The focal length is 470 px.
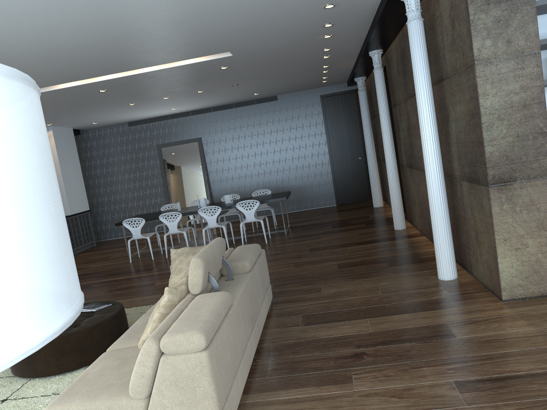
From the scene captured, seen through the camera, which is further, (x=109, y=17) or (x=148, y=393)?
(x=109, y=17)

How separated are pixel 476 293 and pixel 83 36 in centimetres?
448

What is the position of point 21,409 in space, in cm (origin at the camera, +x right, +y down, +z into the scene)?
(-184, 150, 346)

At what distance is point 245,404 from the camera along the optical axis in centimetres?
305

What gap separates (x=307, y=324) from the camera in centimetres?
426

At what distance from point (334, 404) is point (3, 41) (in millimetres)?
4281

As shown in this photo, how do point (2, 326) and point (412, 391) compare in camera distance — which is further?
point (412, 391)

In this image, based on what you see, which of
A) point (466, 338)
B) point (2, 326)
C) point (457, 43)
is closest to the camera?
point (2, 326)

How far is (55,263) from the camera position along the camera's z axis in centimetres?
67

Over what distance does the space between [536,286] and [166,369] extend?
10.3 feet

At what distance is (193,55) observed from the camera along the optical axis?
244 inches

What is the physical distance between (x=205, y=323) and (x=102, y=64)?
4.43 meters

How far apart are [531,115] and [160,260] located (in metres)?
6.54

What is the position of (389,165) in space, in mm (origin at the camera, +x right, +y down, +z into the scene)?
(1871, -635, 7663)

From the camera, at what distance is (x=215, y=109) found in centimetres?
1214

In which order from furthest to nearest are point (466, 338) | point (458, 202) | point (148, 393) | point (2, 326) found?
point (458, 202)
point (466, 338)
point (148, 393)
point (2, 326)

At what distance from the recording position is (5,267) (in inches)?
22.4

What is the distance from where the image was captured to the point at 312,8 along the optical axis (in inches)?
197

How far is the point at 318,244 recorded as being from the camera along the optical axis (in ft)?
25.2

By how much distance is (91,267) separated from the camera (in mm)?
9067

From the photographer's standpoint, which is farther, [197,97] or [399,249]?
[197,97]

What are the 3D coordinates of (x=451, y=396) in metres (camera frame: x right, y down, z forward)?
(1.03, 1.12, 2.75)

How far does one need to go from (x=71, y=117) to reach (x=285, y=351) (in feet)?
26.4
